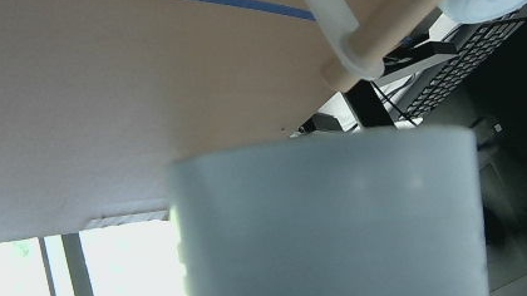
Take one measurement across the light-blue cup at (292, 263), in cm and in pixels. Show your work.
Actual size ≈ 5.8 cm
Edges: (184, 272), (484, 249)
Size in pixels = sqrt((484 - 184)^2 + (272 - 249)^2) = 301 px
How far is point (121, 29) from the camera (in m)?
0.407
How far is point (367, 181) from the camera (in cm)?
9.8
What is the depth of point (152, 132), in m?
0.552
